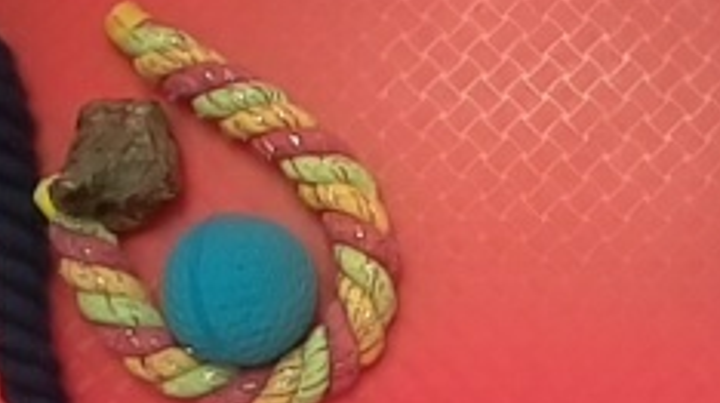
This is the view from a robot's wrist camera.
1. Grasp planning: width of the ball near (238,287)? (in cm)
4
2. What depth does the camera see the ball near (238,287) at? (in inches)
10
